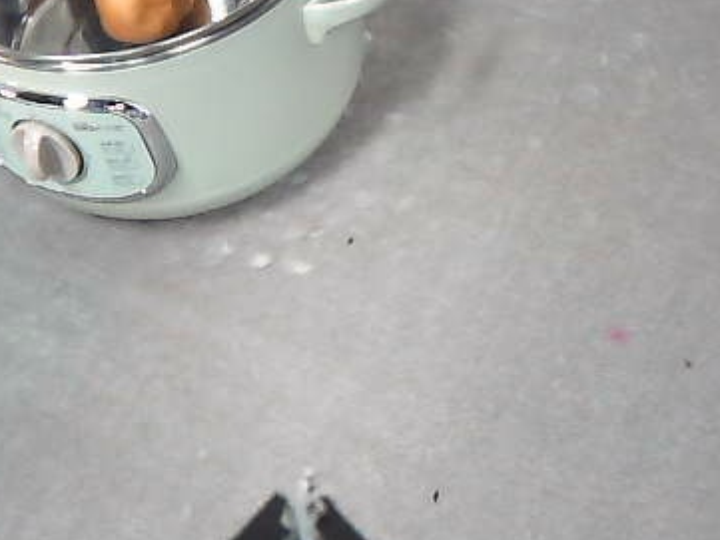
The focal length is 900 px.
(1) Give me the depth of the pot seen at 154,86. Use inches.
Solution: ~17.5 inches
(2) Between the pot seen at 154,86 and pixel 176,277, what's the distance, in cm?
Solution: ~12.3 centimetres
